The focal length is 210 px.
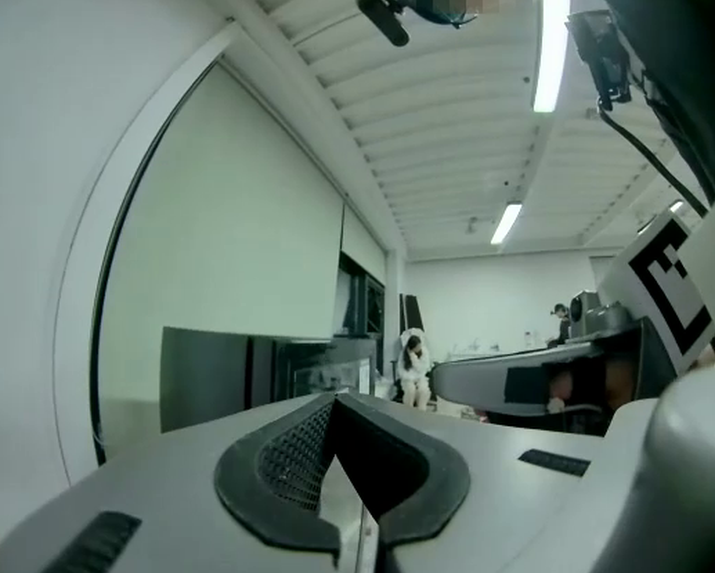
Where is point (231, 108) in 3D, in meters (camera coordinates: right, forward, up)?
(-0.727, 0.911, 1.110)

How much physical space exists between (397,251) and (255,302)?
10.605 feet

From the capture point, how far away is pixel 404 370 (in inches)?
102.13

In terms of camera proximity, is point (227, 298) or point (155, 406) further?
point (227, 298)

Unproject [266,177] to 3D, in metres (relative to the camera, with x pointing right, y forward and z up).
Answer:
(-0.589, 1.218, 0.734)

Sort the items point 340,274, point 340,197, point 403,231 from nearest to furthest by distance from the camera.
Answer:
1. point 340,197
2. point 340,274
3. point 403,231

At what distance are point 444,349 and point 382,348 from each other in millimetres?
1408

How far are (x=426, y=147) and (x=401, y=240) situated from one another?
212.6 centimetres

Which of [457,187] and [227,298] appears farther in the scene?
[457,187]

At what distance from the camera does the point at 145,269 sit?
1.827ft

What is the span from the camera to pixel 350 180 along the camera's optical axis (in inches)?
84.79

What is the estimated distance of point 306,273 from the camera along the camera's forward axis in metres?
1.597

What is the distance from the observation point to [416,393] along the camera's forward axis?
247.5 centimetres

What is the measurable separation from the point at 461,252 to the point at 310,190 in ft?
11.792

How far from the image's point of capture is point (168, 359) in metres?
0.345

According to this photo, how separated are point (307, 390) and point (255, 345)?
0.107m

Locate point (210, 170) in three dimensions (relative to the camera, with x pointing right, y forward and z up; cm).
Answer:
(-72.9, 83.3, 60.6)

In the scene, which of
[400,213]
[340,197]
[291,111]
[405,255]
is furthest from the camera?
[405,255]

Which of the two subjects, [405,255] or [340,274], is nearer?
[340,274]

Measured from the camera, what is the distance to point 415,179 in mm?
2518

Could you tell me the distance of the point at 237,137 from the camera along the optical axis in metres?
0.977

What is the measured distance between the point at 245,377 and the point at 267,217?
1.223 meters

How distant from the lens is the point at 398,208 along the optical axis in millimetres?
3157
